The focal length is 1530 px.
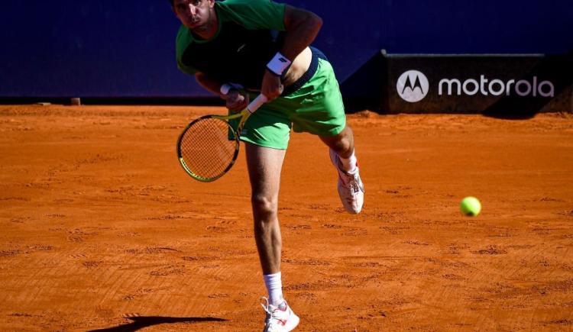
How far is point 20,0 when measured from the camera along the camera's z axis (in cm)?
2567

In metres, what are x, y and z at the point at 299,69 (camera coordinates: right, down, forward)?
(0.07, -0.50, 7.97)

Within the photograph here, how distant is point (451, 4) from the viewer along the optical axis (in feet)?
80.7

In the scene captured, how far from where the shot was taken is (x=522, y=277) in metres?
9.20

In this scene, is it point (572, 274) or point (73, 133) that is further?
point (73, 133)

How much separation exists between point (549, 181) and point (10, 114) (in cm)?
1255

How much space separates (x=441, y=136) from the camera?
21031 mm

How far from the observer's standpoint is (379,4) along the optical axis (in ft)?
81.1

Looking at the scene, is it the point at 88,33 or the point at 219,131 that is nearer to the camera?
the point at 219,131

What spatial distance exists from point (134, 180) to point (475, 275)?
22.0 feet

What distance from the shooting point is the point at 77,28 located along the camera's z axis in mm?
25766

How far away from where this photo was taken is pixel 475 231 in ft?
37.0

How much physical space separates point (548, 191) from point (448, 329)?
21.5 feet

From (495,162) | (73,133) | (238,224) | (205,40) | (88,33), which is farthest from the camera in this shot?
(88,33)

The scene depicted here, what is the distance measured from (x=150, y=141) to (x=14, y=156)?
2.36 m

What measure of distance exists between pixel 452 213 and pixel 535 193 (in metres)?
1.68

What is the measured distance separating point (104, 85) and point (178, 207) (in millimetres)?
13575

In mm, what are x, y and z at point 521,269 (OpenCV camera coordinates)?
(1455, 643, 9484)

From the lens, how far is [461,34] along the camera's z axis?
81.2 ft

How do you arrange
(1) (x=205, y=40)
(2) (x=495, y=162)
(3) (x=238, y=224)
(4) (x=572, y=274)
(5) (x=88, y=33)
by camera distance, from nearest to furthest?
1. (1) (x=205, y=40)
2. (4) (x=572, y=274)
3. (3) (x=238, y=224)
4. (2) (x=495, y=162)
5. (5) (x=88, y=33)

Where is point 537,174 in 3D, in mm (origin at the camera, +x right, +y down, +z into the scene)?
(2563, 86, 15641)

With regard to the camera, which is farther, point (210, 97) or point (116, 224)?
point (210, 97)

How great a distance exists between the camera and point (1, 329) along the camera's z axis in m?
7.92
